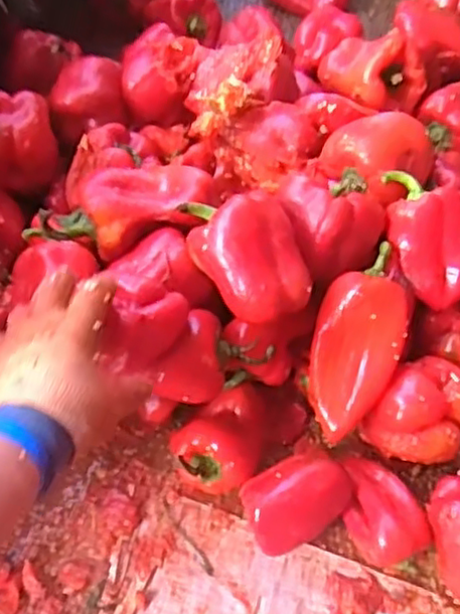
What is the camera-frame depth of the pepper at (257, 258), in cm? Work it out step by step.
Edges: (224, 202), (297, 312)
Physical span parallel to the image plane ≈ 11.9 cm
Span in the image = √((297 - 224)² + (312 - 202)²) = 132 px
Focal length ≈ 680 px
Distance = focal length × physical span / span in the image = 680 × 11.9 / 132 = 61.3 cm
